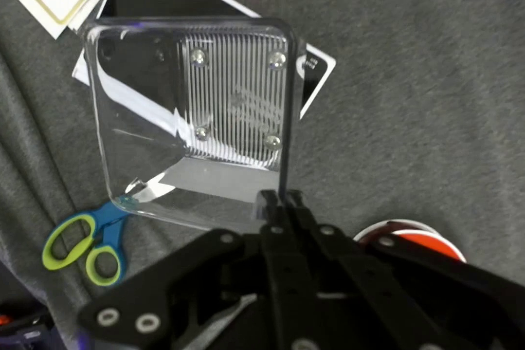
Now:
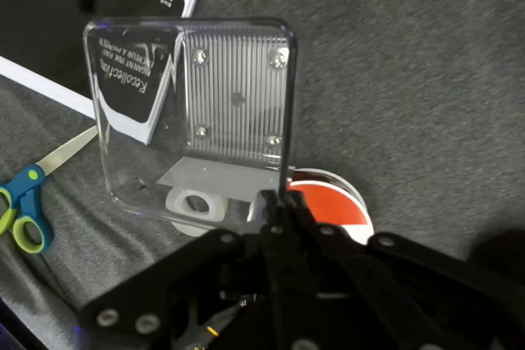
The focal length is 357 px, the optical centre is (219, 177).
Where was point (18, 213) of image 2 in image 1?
[96, 242]
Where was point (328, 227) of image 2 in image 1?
on the gripper
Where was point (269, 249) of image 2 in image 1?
on the gripper
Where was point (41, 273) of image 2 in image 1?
hidden
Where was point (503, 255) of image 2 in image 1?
out of view
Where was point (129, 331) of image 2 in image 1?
on the gripper
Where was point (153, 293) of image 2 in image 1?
on the gripper
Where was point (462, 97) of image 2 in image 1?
out of view
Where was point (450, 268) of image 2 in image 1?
on the gripper
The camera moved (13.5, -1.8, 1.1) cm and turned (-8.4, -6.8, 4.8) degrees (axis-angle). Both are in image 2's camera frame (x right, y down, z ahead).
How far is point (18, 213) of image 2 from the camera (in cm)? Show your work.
Same point in image 1: (96, 242)
Lens distortion: small
Without the rotation = (96, 242) rotated by (8.4, 6.8, -4.8) degrees = (147, 196)
Disparity in x = 147 - 18 = 129 px
Pixels from centre = 147 - 219 = -72 px
Depth = (focal length · move right - pixels from centre · move ahead) / disparity = (357 · 13.5 - (-72) · 1.1) / 129 = (4819.5 - (-79.2)) / 129 = 4898.7 / 129 = 38.0 cm
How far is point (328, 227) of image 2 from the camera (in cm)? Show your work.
Same point in image 1: it moves with the camera, so can't triangulate
Depth by eye ≈ 12.9 cm
